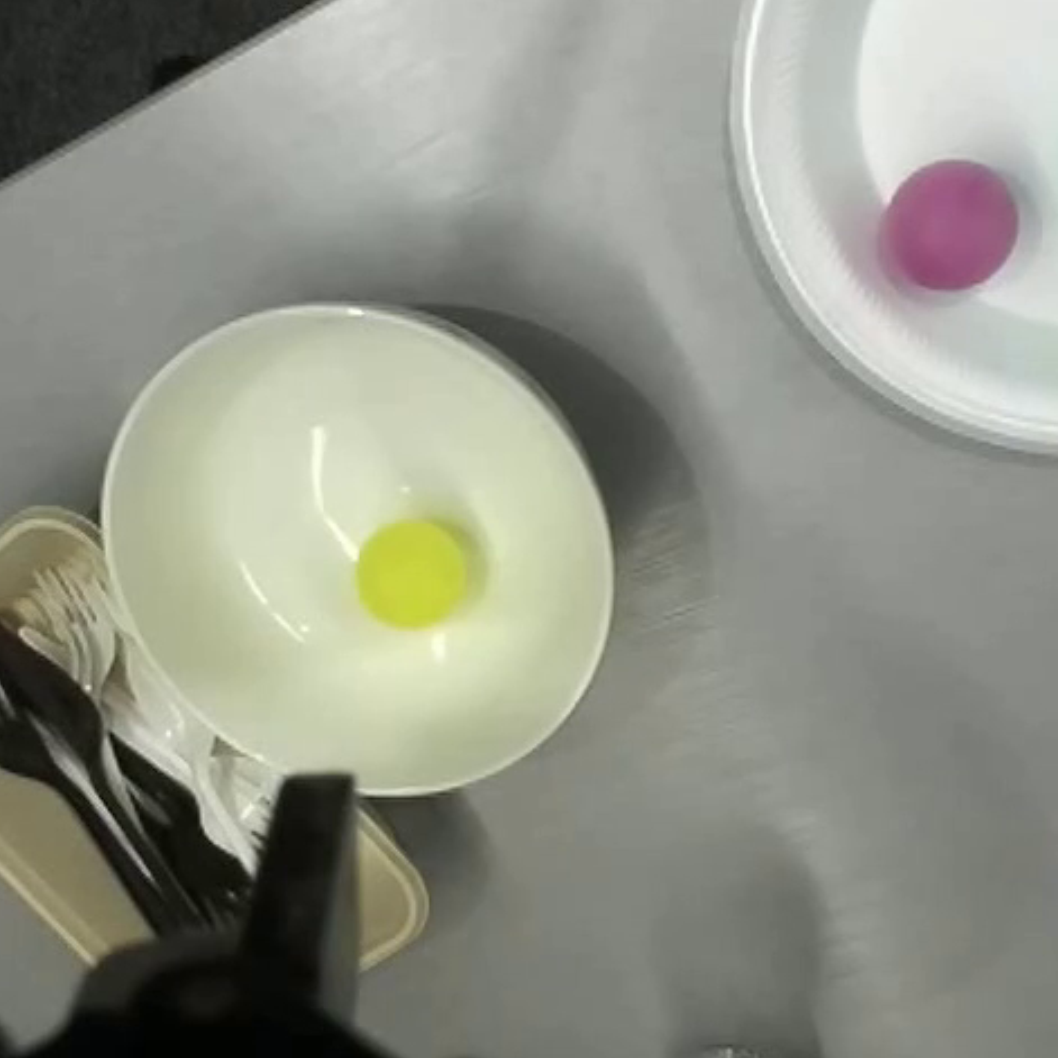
> How far should the jaws open to grab the yellow ball at pixel (412, 573), in metres?
About 0.042 meters
> Distance from the white bowl at pixel (221, 504) to the white plate at pixel (1052, 405), in metres?
About 0.285 meters
> Please report the distance between the lens and the white plate at pixel (1052, 405). (in metres)
About 0.527 meters
> Looking at the pink ball at pixel (951, 225), how wide is it, in metres?
About 0.040 meters
> What is the true 3D distance from the pink ball at pixel (951, 225) to the yellow ball at pixel (412, 573), in metres?
About 0.214 meters
> Checking: how far is the yellow ball at pixel (412, 573) from my camera right now, in metres?
About 0.584 meters
> What's farther from the viewpoint: the white bowl at pixel (221, 504) or the pink ball at pixel (951, 225)?
The white bowl
